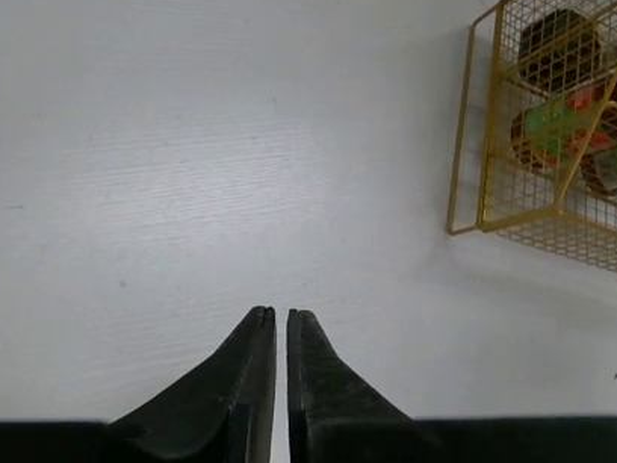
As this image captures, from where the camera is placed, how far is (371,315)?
0.474m

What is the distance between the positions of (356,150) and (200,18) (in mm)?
159

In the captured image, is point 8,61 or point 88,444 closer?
point 88,444

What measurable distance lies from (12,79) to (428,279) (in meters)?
0.348

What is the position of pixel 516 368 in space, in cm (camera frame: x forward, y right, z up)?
(52.6, 18.7, -12.3)

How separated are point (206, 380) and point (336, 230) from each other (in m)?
0.382

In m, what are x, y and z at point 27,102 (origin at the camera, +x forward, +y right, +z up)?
(0.393, -0.186, 0.086)

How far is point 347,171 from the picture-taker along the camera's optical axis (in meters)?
0.487

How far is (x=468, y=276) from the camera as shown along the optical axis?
0.521 meters

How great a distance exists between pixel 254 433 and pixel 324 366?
1.7 centimetres

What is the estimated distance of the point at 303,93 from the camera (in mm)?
482

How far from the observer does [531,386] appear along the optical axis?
530 millimetres

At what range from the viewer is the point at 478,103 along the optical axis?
55.9 centimetres

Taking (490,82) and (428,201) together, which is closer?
(428,201)

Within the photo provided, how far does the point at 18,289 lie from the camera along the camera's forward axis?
0.371 metres

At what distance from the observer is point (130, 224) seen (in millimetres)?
407

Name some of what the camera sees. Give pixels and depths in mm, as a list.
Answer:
- basket [471,126]: 550 mm

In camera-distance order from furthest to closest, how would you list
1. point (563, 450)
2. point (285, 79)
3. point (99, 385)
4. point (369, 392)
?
point (285, 79) → point (99, 385) → point (369, 392) → point (563, 450)
